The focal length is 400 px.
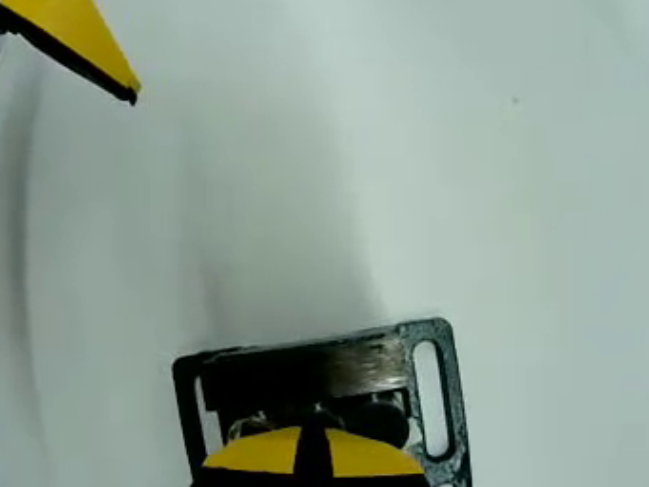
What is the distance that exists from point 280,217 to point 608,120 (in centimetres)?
21.7

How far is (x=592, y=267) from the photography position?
18.9 centimetres

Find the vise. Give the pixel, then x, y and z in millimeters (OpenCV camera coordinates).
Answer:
(345,366), at (8, 46, 145)

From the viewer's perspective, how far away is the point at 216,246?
7.96 inches

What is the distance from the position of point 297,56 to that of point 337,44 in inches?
1.00

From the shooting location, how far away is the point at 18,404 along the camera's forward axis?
188mm

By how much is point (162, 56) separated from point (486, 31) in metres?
0.213

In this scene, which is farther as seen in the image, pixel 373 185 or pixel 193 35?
pixel 193 35

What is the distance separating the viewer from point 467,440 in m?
0.170

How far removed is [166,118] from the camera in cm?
22.0

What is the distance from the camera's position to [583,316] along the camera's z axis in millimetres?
184

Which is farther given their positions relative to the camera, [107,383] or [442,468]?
[107,383]

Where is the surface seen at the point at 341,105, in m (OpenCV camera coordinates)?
(0.010, -0.076, 0.215)

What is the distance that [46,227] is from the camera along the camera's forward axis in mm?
210

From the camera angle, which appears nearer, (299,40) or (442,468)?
(442,468)

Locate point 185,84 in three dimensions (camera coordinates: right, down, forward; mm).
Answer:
(-85, -98, 224)

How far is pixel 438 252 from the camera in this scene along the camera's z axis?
0.196 metres

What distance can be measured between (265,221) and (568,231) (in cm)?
16.5
